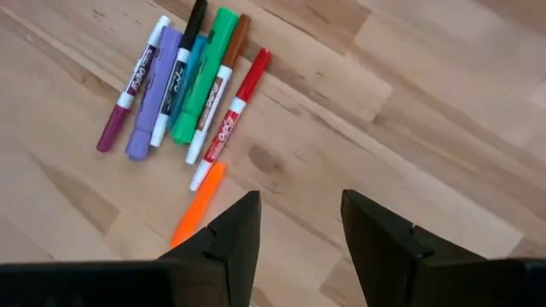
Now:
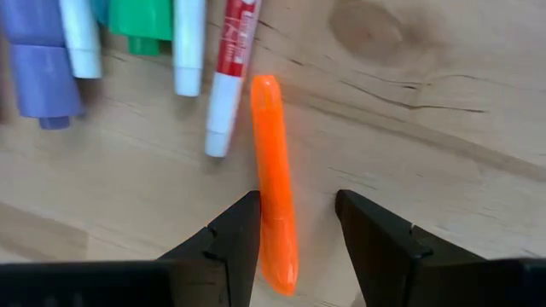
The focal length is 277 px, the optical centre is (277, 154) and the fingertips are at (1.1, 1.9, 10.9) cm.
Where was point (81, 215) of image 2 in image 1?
[123, 202]
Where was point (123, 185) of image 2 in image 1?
[148, 192]
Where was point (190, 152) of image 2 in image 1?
[182, 185]
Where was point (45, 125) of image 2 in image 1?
[130, 158]
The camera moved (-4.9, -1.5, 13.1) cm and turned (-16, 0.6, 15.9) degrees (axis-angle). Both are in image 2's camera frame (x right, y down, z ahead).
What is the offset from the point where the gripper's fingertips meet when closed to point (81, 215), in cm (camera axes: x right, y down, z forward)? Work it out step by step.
Same point in image 1: (123, 202)
Lens distortion: small
With the camera's turn undone = (123, 202) rotated by (16, -0.6, -15.9) degrees = (132, 165)
Disparity in x = 132 - 81 = 51 px
Pixels from centre = 132 - 277 = -145 px
Depth = (focal length * move right - pixels from centre * move ahead) / disparity = (277 * (-4.9) - (-145) * 13.1) / 51 = (-1357.3 - (-1899.5)) / 51 = 542.2 / 51 = 10.6 cm
Right of the camera = (x - centre x) * depth / focal length = (81 - 277) * 10.6 / 277 = -7.5 cm
Down from the camera = (y - centre y) * depth / focal length = (215 - 154) * 10.6 / 277 = 2.3 cm
Offset = (right, down, depth) - fingertips = (-7.5, 2.3, 10.6) - (1.1, 1.9, 10.9) = (-8.6, 0.4, -0.3) cm
Between the fingers? no
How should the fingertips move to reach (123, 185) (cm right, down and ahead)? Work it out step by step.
Same point in image 1: (148, 192)
Lens distortion: small
With the camera's turn undone = (148, 192) rotated by (16, -0.6, -15.9) degrees = (151, 149)
Disparity in y = 149 - 185 = -36 px
Pixels from centre = 149 - 154 = -5 px
Depth = (focal length * move down - pixels from centre * move ahead) / disparity = (277 * (-1.5) - (-5) * 13.1) / (-36) = (-415.5 - (-65.5)) / (-36) = -350 / (-36) = 9.7 cm
Right of the camera = (x - centre x) * depth / focal length = (123 - 277) * 9.7 / 277 = -5.4 cm
Down from the camera = (y - centre y) * depth / focal length = (185 - 154) * 9.7 / 277 = 1.1 cm
Offset = (right, down, depth) - fingertips = (-5.4, 1.1, 9.7) - (1.1, 1.9, 10.9) = (-6.5, -0.8, -1.2) cm
Between the fingers? no
